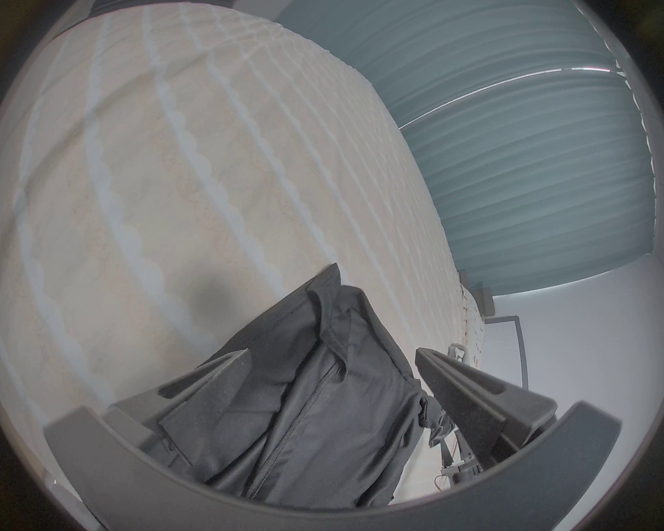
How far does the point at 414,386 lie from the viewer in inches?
11.63

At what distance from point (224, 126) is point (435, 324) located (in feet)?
2.12

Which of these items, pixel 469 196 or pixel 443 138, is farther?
pixel 469 196

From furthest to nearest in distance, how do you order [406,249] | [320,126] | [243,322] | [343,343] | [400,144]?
1. [400,144]
2. [406,249]
3. [320,126]
4. [343,343]
5. [243,322]

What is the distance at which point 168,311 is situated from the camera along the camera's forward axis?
8.9 centimetres

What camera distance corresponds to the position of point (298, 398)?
0.13 m

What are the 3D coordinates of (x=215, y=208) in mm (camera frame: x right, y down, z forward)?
(-92, -45, 123)

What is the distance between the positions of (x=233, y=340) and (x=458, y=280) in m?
1.35

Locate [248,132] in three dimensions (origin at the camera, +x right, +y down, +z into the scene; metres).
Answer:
(-0.088, -0.140, 0.153)

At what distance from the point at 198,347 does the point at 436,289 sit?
64.1cm

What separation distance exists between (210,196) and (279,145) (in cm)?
11.2

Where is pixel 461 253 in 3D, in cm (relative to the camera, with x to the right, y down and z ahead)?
(113.8, -10.2, 136.2)

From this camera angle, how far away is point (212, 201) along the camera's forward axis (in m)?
0.12

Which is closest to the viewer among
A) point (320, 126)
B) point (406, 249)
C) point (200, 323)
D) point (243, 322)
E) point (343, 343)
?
point (200, 323)

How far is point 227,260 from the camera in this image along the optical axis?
12.5 cm

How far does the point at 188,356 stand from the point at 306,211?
17.3 cm

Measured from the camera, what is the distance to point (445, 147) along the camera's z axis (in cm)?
98.3

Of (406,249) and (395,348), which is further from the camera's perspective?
(406,249)

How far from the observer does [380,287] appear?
279mm

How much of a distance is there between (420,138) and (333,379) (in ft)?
4.87

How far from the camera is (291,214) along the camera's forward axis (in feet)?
0.58

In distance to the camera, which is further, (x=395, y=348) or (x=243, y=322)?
(x=395, y=348)

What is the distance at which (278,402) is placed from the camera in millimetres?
122
